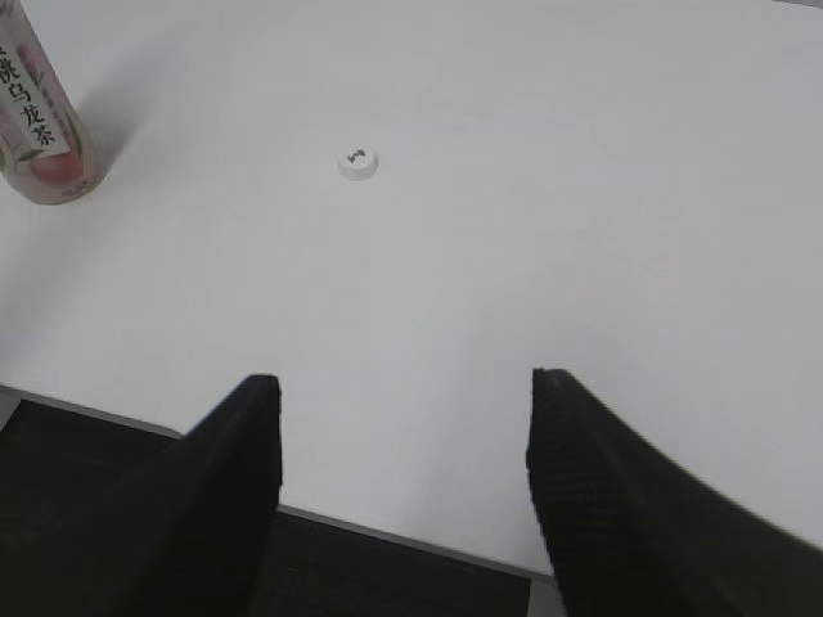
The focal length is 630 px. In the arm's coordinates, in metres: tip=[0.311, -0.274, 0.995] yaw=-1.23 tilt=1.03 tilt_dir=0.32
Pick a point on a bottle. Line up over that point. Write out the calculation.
Bottle: pixel (49, 161)
Going straight down, the gripper lands at: (381, 605)
Gap right in the image ≈ -0.226 m
Gap up in the image ≈ 0.269 m
Image right, in the arm's axes = (cos(yaw), sin(yaw)) = (cos(-1.23), sin(-1.23)) = (0.334, -0.942)
Image up, in the arm's axes = (-sin(yaw), cos(yaw)) = (0.942, 0.334)
Move = gap right × image right + gap up × image up = -0.226 × (0.334, -0.942) + 0.269 × (0.942, 0.334) = (0.178, 0.303) m
Target = tip + move = (0.311, -0.274) + (0.178, 0.303) = (0.489, 0.029) m
Distance to move = √(0.178² + 0.303²) = 0.351 m
Lined up before the move (within 0.02 m)? 0.351 ≥ 0.02, so no
